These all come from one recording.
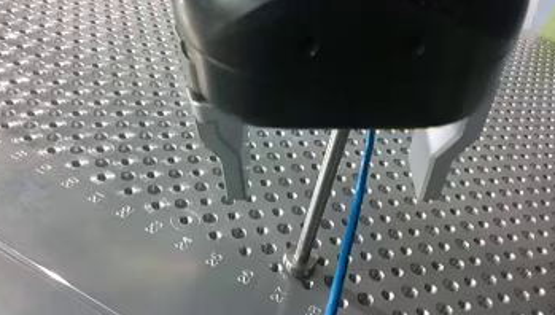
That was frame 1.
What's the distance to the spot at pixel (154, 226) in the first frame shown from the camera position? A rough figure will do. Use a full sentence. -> The spot at pixel (154, 226) in the first frame shown appears at a camera distance of 11 inches.
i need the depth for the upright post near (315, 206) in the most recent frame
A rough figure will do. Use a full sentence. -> The upright post near (315, 206) in the most recent frame lies at roughly 9 inches from the camera.
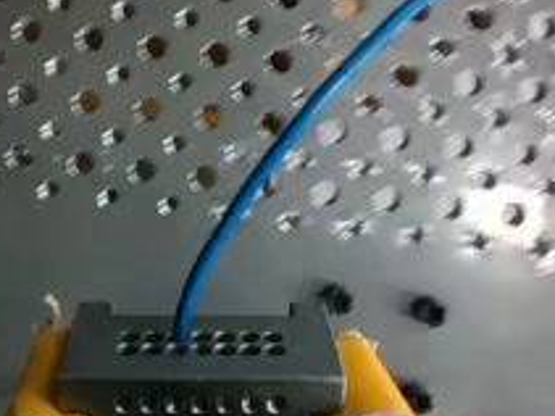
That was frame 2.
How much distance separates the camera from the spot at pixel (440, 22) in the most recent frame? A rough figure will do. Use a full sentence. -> The camera sees the spot at pixel (440, 22) in the most recent frame at a depth of 10 inches.
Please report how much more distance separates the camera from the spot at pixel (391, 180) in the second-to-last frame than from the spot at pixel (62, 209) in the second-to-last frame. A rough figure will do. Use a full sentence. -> The spot at pixel (391, 180) in the second-to-last frame sits deeper in the scene than the spot at pixel (62, 209) in the second-to-last frame, by 3 inches.
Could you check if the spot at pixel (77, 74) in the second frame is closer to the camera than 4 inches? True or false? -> false
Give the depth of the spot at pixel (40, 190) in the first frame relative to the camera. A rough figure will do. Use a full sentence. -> The range from the camera to the spot at pixel (40, 190) in the first frame is 11 inches.
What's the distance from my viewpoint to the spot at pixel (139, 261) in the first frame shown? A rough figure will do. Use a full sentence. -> The z-distance from the camera to the spot at pixel (139, 261) in the first frame shown is 10 inches.
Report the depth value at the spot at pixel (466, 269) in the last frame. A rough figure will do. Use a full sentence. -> From the lens, the spot at pixel (466, 269) in the last frame is about 11 inches away.
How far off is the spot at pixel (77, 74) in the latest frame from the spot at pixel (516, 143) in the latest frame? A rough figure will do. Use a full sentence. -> The real-world distance between the spot at pixel (516, 143) in the latest frame and the spot at pixel (77, 74) in the latest frame is approximately 6 inches.
